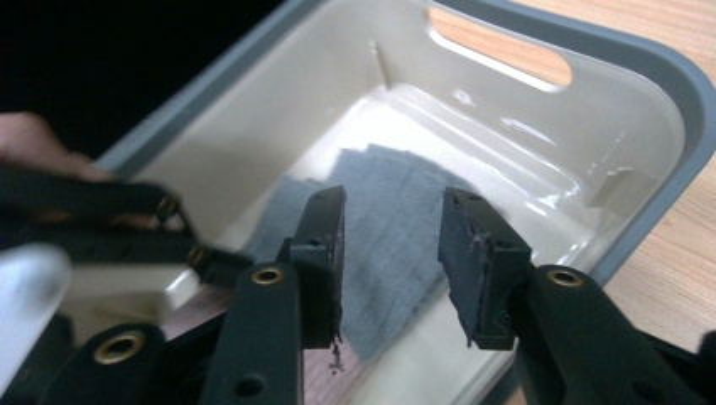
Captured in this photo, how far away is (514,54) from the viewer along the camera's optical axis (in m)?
0.170

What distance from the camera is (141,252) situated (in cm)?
12.2

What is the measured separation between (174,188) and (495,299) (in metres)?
0.189

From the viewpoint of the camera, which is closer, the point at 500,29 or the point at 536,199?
the point at 500,29

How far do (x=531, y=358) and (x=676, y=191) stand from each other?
77 millimetres

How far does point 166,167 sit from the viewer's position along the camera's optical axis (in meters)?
0.198

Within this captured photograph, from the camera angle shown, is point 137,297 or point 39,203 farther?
point 137,297

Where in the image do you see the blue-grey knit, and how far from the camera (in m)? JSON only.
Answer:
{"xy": [389, 210], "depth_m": 0.198}

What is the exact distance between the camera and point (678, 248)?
0.173m

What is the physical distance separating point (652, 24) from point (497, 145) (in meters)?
0.128

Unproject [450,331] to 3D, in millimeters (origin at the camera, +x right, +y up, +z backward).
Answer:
(47, -65, -184)

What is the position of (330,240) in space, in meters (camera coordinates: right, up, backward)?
(-0.006, -0.008, -0.078)

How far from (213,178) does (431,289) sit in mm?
143

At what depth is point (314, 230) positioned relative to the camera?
8.2 centimetres

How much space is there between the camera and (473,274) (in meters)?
0.083

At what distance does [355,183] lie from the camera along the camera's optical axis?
21.4 centimetres

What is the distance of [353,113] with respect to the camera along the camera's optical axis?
0.263 metres

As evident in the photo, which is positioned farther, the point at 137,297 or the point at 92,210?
the point at 137,297
